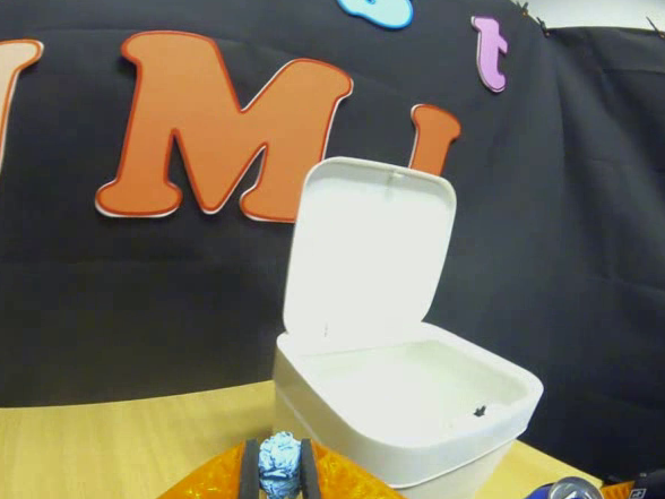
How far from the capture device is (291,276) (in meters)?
0.336

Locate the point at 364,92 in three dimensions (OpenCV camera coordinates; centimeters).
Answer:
(6.8, -32.3, 60.0)

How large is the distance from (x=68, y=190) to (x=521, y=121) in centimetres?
104.2

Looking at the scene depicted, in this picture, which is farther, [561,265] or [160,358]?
[561,265]

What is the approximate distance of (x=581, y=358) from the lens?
710 mm

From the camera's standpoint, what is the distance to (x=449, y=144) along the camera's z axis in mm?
761

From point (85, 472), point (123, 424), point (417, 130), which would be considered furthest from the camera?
point (417, 130)

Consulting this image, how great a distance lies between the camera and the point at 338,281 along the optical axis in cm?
36.6

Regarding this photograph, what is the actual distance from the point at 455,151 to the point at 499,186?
0.207 metres

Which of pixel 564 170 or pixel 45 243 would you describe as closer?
pixel 45 243

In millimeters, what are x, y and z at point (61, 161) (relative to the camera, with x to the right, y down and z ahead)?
(-347, -148, 369)

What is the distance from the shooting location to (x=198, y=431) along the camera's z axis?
496 millimetres

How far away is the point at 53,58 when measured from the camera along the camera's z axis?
1.024 ft

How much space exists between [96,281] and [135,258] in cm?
7.0

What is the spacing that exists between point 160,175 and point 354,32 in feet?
1.500

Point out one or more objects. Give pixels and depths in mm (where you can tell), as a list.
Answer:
- wooden desk (39, 475): 284 mm
- small blue crumpled paper (279, 466): 115 mm
- white garbage bin (400, 419)

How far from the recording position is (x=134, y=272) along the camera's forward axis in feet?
1.552

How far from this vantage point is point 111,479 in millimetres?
338
